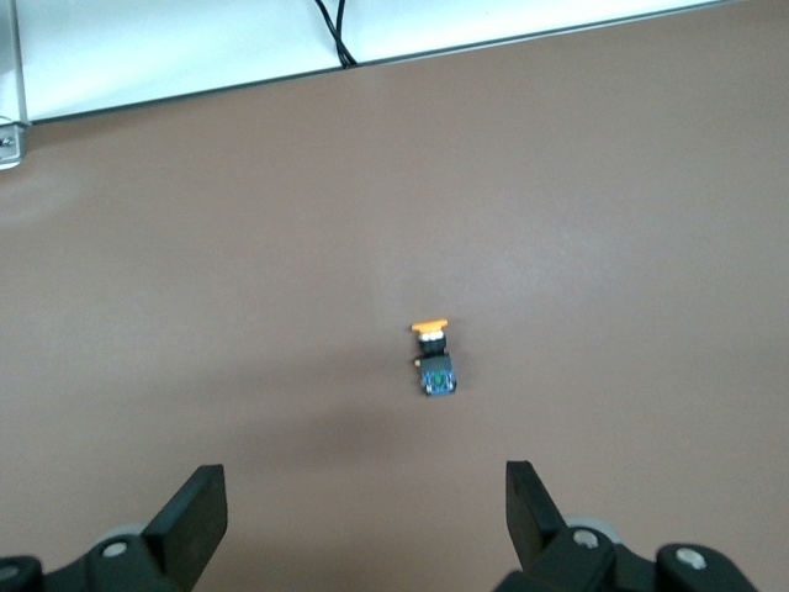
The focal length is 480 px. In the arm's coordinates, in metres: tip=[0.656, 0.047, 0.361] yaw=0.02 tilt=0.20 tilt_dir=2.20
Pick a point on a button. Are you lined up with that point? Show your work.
Button: at (432, 357)
Where the gripper would land: (421, 369)
Offset right in the image ~ 0.011 m
Offset up in the image ~ 0.012 m
Image right, in the arm's axes = (cos(yaw), sin(yaw)) = (cos(0.02), sin(0.02)) = (1.000, 0.020)
Image up, in the arm's axes = (-sin(yaw), cos(yaw)) = (-0.020, 1.000)
Move = offset right * image right + offset up * image up = 0.011 * (1.000, 0.020) + 0.012 * (-0.020, 1.000) = (0.011, 0.012) m
New position = tip + move = (0.656, 0.047) + (0.011, 0.012) = (0.667, 0.059) m
Distance to move = sqrt(0.011**2 + 0.012**2) = 0.016 m
Lined up (within 0.02 m)? 0.016 < 0.02, so yes
